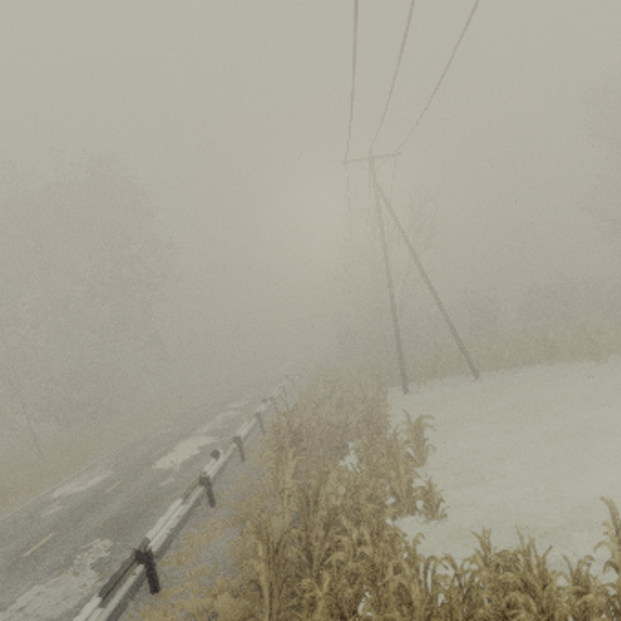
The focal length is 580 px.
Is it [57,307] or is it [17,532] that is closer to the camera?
[17,532]

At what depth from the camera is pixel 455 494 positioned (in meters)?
14.7

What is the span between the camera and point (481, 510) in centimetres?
1326

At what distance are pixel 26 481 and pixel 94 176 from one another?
2431cm

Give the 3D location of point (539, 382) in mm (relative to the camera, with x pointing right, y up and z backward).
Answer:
(10358, -3331, -25704)

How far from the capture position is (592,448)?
15844 millimetres

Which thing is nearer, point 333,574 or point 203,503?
point 333,574

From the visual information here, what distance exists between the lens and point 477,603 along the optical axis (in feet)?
24.0

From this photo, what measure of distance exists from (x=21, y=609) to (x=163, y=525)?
3.00 meters

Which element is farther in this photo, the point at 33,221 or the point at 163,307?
the point at 163,307

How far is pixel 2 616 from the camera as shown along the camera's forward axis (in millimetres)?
11202

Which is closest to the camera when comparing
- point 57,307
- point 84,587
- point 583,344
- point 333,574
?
point 333,574

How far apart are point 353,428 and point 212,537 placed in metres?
8.63

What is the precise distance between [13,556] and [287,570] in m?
8.77

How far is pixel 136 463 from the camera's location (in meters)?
24.1

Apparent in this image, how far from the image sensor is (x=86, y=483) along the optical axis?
2230 centimetres

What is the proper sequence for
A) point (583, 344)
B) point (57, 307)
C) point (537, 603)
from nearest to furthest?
point (537, 603) → point (583, 344) → point (57, 307)

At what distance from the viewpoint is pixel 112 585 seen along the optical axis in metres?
10.0

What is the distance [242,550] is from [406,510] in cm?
387

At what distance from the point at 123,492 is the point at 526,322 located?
34404 millimetres

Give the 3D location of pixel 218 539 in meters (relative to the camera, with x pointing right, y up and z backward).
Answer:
(-2.13, -5.40, -13.56)
